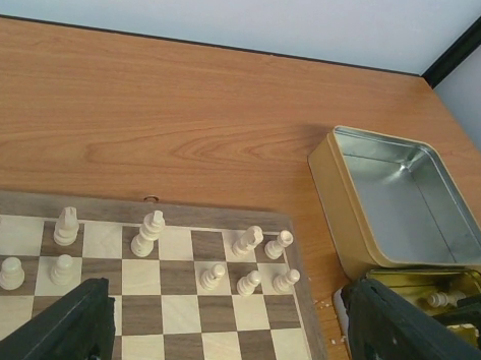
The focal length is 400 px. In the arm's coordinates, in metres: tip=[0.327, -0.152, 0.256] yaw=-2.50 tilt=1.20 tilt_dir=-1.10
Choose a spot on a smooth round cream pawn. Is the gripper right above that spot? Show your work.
Smooth round cream pawn: pixel (11, 275)
Where the gripper would land: below the picture
Offset right in the picture ≈ -0.074 m
Offset up in the picture ≈ 0.080 m
Picture right, in the arm's axes = (cos(yaw), sin(yaw)) = (cos(-2.50), sin(-2.50)) = (-0.801, -0.598)
Picture up, in the arm's axes = (-sin(yaw), cos(yaw)) = (0.598, -0.801)
Move = offset right × picture right + offset up × picture up = -0.074 × (-0.801, -0.598) + 0.080 × (0.598, -0.801) = (0.107, -0.020) m
Goal = tip + move = (0.327, -0.152) + (0.107, -0.020) = (0.434, -0.172) m
Length of the move = √(0.107² + (-0.020)²) = 0.109 m
Lined up (within 0.02 m)? 0.109 ≥ 0.02, so no
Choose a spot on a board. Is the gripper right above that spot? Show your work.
Board: pixel (176, 328)
Where the gripper would land: below the picture
Offset right in the picture ≈ 0.049 m
Offset up in the picture ≈ 0.067 m
Picture right, in the arm's axes = (cos(yaw), sin(yaw)) = (cos(-2.50), sin(-2.50)) = (-0.801, -0.598)
Picture up, in the arm's axes = (-sin(yaw), cos(yaw)) = (0.598, -0.801)
Move = offset right × picture right + offset up × picture up = 0.049 × (-0.801, -0.598) + 0.067 × (0.598, -0.801) = (0.001, -0.083) m
Goal = tip + move = (0.327, -0.152) + (0.001, -0.083) = (0.328, -0.235) m
Length of the move = √(0.001² + (-0.083)²) = 0.083 m
Lined up (within 0.02 m)? 0.083 ≥ 0.02, so no
